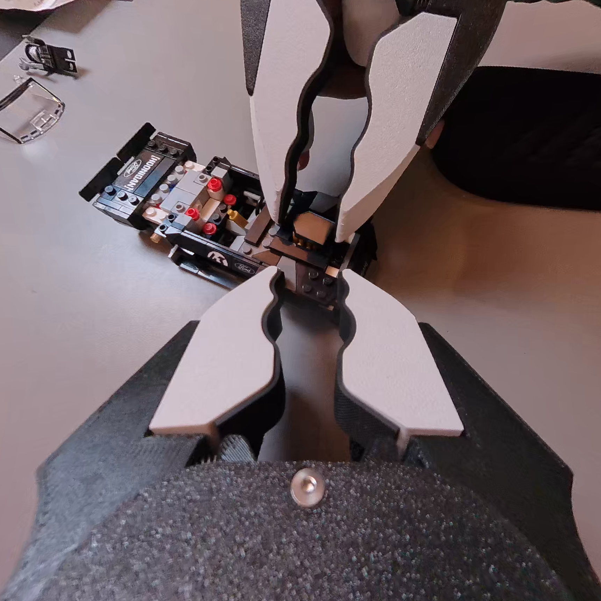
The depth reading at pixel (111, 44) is 25.8 cm.
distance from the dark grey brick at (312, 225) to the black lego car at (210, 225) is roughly 6.7 cm
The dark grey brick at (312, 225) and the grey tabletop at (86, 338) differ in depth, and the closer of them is the dark grey brick.
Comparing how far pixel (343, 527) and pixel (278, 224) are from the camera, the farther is pixel (278, 224).
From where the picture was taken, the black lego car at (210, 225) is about 17.3 cm away.
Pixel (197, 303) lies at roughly 17.2 cm from the camera.
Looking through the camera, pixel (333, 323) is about 16.7 cm away.
